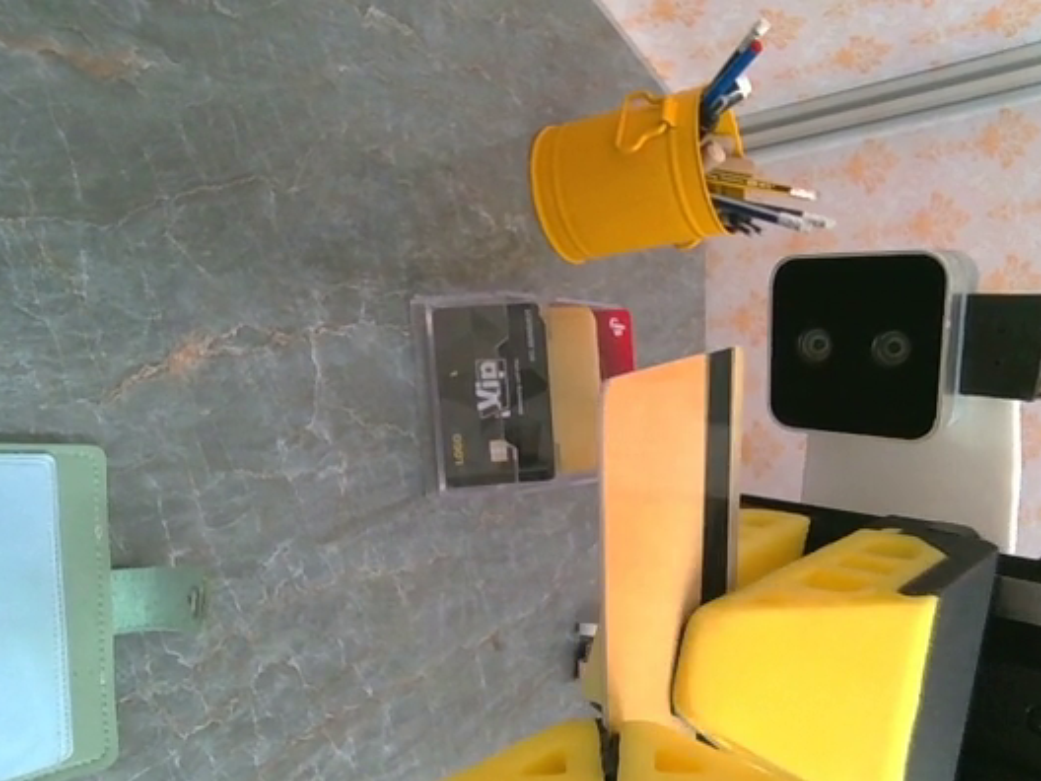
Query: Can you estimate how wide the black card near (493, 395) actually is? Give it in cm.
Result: About 5.8 cm.
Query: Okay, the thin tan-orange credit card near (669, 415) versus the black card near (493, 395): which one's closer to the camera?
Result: Should be the thin tan-orange credit card.
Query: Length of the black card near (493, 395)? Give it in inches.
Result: It's 3.7 in long.
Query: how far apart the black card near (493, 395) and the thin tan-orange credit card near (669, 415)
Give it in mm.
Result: Estimated: 309 mm.
